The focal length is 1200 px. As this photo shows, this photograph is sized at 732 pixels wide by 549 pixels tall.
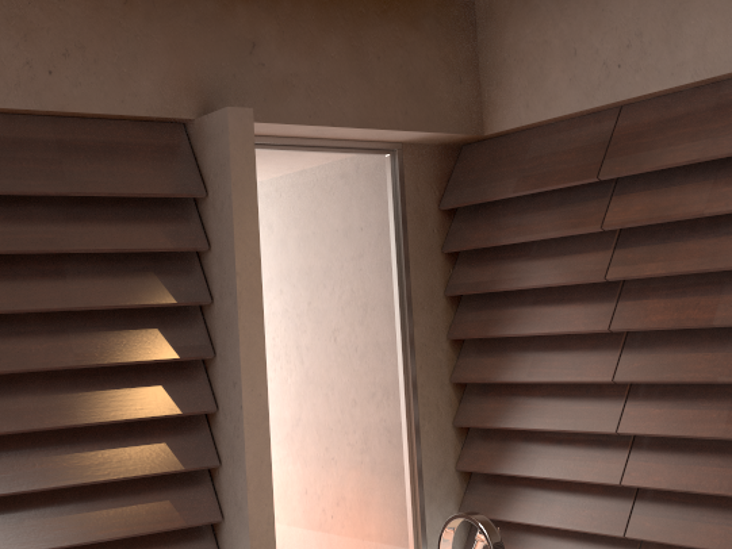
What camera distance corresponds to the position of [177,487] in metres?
4.21

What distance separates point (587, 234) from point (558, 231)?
119 mm

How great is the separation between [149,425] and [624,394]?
1736 millimetres

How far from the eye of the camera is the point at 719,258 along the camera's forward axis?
401cm

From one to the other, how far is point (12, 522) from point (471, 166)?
242 cm

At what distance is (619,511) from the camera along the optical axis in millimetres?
4472

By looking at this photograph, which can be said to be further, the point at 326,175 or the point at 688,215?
the point at 326,175

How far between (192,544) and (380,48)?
6.76ft

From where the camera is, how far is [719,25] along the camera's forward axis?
13.3 ft

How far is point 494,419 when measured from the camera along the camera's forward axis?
5005 millimetres

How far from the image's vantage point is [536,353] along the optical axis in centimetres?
485

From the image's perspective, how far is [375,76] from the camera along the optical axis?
15.8ft

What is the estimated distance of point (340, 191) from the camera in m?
5.02

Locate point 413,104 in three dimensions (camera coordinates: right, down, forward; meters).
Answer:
(0.20, -0.70, 4.91)

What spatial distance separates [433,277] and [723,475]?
1637 millimetres

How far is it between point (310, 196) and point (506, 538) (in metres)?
1.64

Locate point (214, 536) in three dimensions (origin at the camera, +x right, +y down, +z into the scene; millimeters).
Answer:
(-532, 921, 4292)

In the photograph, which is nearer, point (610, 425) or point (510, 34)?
point (610, 425)

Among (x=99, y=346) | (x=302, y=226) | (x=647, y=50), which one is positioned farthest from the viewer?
(x=302, y=226)

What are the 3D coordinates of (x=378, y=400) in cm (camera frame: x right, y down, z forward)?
(5, 53, 505)

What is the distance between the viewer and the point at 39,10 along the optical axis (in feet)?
13.3

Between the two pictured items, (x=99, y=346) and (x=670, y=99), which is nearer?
(x=99, y=346)

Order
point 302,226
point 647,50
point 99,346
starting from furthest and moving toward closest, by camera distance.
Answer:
point 302,226, point 647,50, point 99,346
